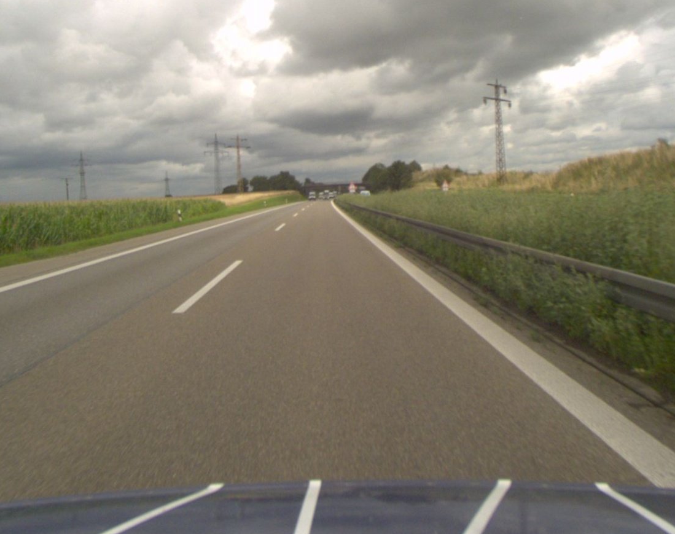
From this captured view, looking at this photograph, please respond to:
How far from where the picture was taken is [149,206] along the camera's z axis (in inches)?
1657

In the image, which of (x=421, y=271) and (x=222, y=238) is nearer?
(x=421, y=271)

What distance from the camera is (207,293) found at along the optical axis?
9837 mm

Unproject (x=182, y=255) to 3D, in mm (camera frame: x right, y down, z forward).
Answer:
(-4576, -356, 16305)

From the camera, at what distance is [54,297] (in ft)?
32.2

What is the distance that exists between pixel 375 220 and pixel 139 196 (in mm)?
30470

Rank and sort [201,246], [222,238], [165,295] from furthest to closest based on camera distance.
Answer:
[222,238]
[201,246]
[165,295]

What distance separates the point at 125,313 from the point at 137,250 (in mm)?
10377

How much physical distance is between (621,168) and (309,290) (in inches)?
1850

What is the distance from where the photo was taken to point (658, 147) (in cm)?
4798

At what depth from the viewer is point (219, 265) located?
45.2 ft

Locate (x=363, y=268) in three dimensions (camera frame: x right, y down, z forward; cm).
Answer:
(55, 0, 1221)

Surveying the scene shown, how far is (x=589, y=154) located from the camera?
5891cm

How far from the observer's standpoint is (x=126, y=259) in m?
15.7

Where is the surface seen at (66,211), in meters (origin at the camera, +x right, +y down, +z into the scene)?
(-14.19, -2.93, 28.46)

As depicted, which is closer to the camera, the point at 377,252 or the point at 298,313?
the point at 298,313

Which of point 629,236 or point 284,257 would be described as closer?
point 629,236

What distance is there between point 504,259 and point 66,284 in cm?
861

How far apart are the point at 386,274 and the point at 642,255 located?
20.2 ft

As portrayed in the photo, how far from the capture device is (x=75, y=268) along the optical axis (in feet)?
45.0

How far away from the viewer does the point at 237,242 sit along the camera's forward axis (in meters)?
20.1

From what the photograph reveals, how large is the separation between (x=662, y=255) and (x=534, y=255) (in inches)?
84.6

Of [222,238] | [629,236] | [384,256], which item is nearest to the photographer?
[629,236]
